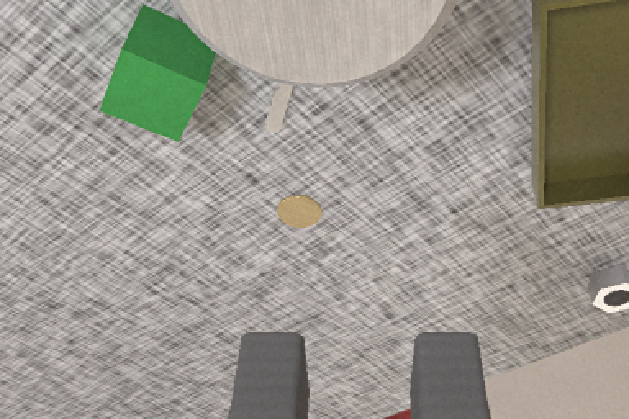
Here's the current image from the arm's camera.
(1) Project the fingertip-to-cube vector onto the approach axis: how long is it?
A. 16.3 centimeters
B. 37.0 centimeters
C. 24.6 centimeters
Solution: A
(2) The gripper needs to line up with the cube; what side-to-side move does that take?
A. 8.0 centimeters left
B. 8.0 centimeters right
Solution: A
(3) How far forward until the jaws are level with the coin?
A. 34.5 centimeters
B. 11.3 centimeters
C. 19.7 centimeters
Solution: C
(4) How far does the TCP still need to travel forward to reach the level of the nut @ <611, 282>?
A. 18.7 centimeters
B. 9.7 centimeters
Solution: A
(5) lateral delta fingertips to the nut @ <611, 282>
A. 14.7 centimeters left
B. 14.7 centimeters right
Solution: B
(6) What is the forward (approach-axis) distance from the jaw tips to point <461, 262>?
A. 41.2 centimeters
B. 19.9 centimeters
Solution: B
